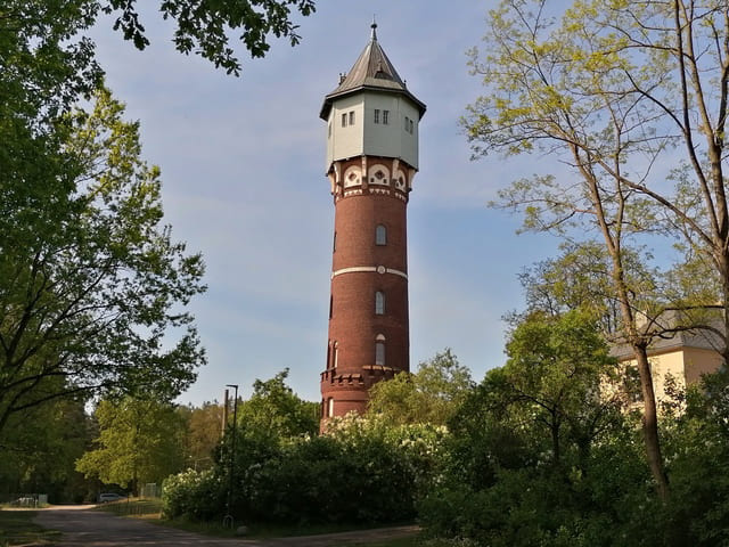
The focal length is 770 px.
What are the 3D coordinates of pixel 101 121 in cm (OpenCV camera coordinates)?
(-673, -390, 1983)

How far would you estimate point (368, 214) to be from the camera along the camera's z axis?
41.2 meters

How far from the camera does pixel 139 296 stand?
65.1ft

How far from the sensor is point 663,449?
16859 mm

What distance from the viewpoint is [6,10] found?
1069 cm

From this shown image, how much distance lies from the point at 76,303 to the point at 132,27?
43.8ft

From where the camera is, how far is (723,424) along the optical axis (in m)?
12.7

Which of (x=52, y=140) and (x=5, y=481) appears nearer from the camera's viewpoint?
(x=52, y=140)

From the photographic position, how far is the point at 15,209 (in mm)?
12883

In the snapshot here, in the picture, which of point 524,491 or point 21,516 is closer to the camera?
point 524,491

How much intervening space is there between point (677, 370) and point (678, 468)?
2335 centimetres

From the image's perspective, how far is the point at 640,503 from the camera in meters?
12.7

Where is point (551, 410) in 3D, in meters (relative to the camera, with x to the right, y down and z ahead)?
(4.12, 3.02, 17.02)

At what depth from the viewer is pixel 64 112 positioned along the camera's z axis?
12.4m

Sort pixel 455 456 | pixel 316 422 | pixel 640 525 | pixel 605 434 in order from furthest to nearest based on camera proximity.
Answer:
pixel 316 422 > pixel 455 456 > pixel 605 434 > pixel 640 525

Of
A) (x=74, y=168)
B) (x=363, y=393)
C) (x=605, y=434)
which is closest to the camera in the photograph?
(x=74, y=168)

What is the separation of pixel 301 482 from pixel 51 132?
1619cm

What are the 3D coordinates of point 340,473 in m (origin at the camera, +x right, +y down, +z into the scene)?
(-0.82, 6.66, 25.77)

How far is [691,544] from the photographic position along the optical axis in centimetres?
1164

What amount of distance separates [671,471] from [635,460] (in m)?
2.19

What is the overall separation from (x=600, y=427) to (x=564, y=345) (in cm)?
250

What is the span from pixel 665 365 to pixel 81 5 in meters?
31.0
